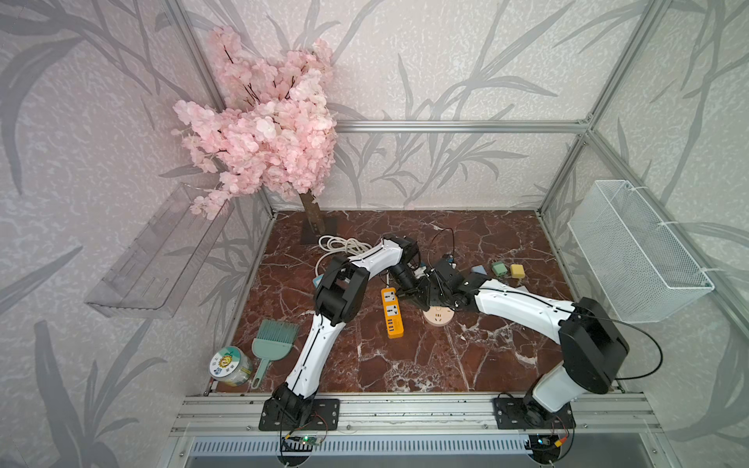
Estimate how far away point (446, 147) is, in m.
1.052
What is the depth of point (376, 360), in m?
0.842
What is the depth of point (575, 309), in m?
0.483
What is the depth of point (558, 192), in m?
1.151
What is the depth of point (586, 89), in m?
0.885
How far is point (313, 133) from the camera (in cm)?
67.6
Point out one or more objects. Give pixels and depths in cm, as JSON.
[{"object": "white cable of blue strip", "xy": [332, 244], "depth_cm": 109.8}, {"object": "green dustpan brush", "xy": [274, 340], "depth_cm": 87.5}, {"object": "round tape tin", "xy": [231, 366], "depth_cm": 75.2}, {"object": "pink cherry blossom tree", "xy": [273, 132], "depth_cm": 59.0}, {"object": "white wire mesh basket", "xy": [644, 268], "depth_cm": 63.1}]
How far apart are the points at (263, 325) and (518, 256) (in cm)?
92.2
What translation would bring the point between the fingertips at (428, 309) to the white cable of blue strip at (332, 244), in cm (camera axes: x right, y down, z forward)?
-34.4, -19.7, 19.5
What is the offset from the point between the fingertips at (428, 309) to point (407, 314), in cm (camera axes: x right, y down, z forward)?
-6.3, 2.3, 3.1
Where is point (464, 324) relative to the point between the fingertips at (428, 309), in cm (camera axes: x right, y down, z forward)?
11.7, 5.0, 1.2
